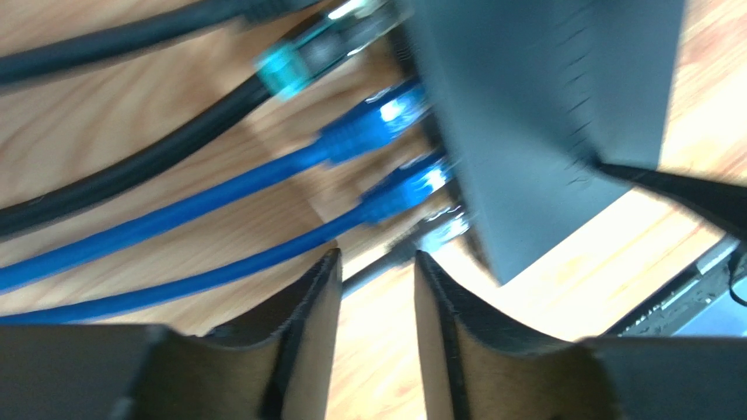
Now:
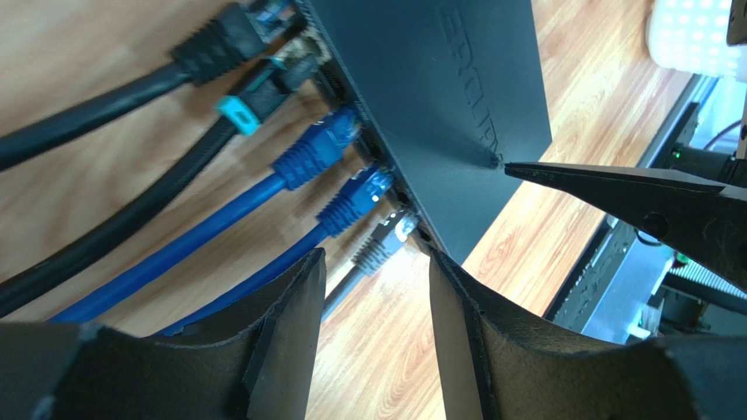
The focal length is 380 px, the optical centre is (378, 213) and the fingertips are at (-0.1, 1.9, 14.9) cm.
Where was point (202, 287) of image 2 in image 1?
[219, 244]
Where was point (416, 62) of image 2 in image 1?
[514, 42]
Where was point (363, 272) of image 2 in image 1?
[395, 266]
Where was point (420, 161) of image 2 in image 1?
[494, 153]
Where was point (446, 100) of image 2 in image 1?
[541, 93]
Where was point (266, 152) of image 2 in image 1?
[311, 118]
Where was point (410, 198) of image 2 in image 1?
[468, 197]
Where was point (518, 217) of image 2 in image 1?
[592, 240]
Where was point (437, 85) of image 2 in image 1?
[534, 73]
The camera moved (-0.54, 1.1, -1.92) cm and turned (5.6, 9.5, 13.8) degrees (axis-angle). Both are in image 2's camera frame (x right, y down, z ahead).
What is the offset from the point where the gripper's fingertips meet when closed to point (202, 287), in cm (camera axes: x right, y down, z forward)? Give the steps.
Match in image 1: (219, 244)
Lens distortion: small
With the camera's turn undone = (219, 244) rotated by (-5.6, -9.5, -13.8) degrees = (154, 335)
Disparity in x = 154 − 202 = -48 px
Pixels from centre = 154 − 378 = -224 px
Depth = (focal length × move right − pixels from centre × move ahead) / disparity = (380 × (-0.54) − (-224) × (-1.92)) / (-48) = (-205.2 − 430.08) / (-48) = -635.28 / (-48) = 13.2 cm
Right of the camera = (x − centre x) × depth / focal length = (202 − 378) × 13.2 / 380 = -6.1 cm
Down from the camera = (y − centre y) × depth / focal length = (287 − 213) × 13.2 / 380 = 2.6 cm
Offset = (right, down, depth) − fingertips = (-6.1, 2.6, 13.2) − (-0.1, 1.9, 14.9) = (-6.0, 0.7, -1.7) cm
Between the fingers? no
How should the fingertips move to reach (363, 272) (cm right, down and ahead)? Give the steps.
Match in image 1: (395, 266)
Lens distortion: small
With the camera's turn undone = (395, 266) rotated by (-5.6, -9.5, -13.8) degrees = (349, 306)
Disparity in y = 306 − 272 = 34 px
Pixels from centre = 306 − 213 = 93 px
Depth = (focal length × move down − pixels from centre × move ahead) / disparity = (380 × 1.1 − 93 × (-1.92)) / 34 = (418 − (-178.56)) / 34 = 596.56 / 34 = 17.5 cm
Right of the camera = (x − centre x) × depth / focal length = (363 − 378) × 17.5 / 380 = -0.7 cm
Down from the camera = (y − centre y) × depth / focal length = (272 − 213) × 17.5 / 380 = 2.7 cm
Offset = (right, down, depth) − fingertips = (-0.7, 2.7, 17.5) − (-0.1, 1.9, 14.9) = (-0.6, 0.8, 2.6) cm
Between the fingers? no
